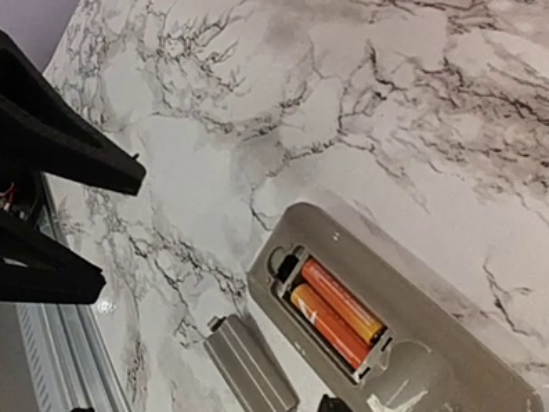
Q: Going by depth from the camera, is the point at 122,61 the nearer one relative to the point at 137,397?
A: no
Q: Distance between the point at 122,61 and the point at 310,408 please
[mm] Just the number.
A: 344
Q: Is the point at 469,253 less than 66 mm out from the lens?
A: no
Q: Say whether the point at 67,387 sits closer to the lens than the point at 310,408 does.
A: no
Q: How far apart are the point at 469,253 and the point at 67,387 in real space, point to point? [mm] Just the number.
A: 316
